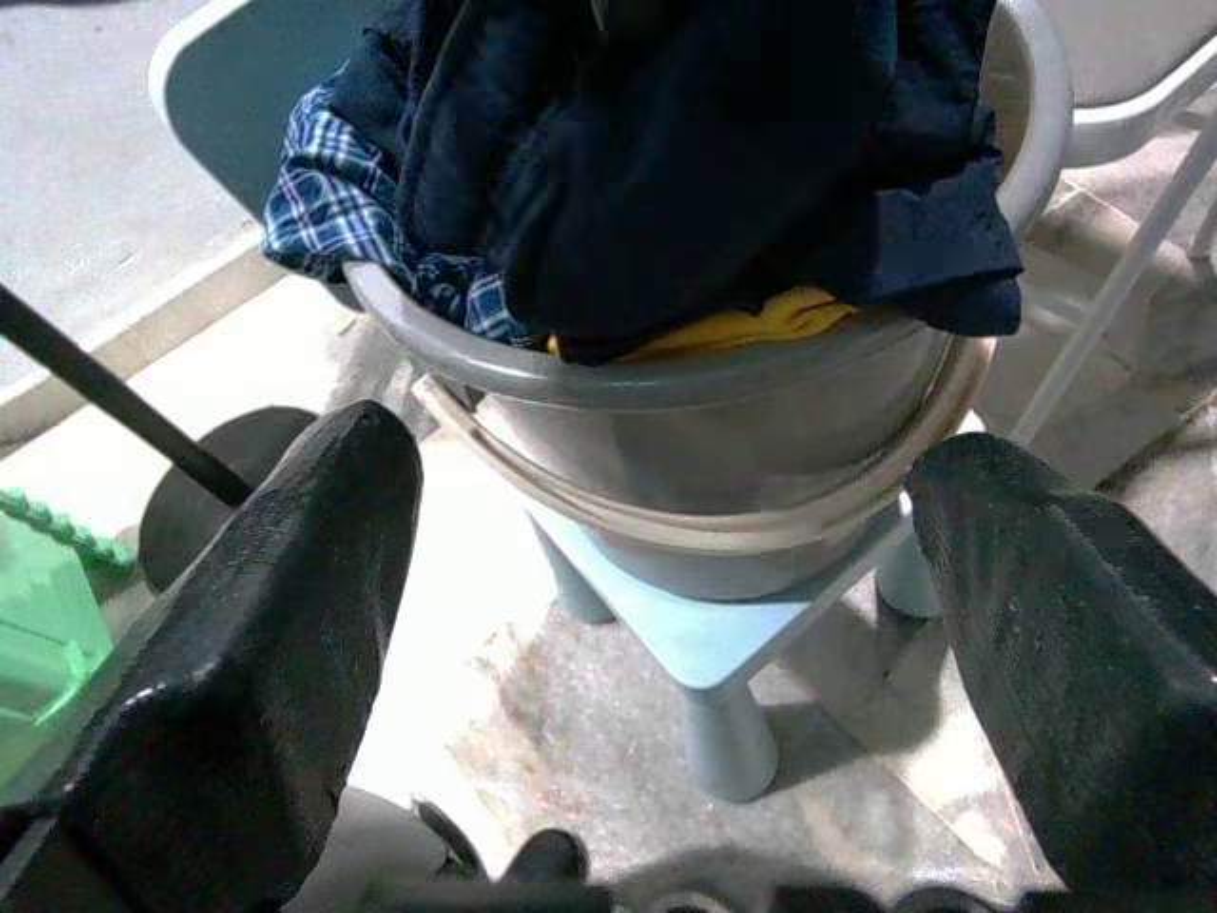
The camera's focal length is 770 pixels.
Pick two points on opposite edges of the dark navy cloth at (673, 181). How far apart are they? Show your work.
True size ≈ 18.9 cm
Opposite edges: (400, 181), (997, 181)
Size in the image = 997 - 400 = 597 px
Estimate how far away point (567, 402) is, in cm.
26.9
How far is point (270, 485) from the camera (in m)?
0.079
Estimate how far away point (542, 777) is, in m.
0.765
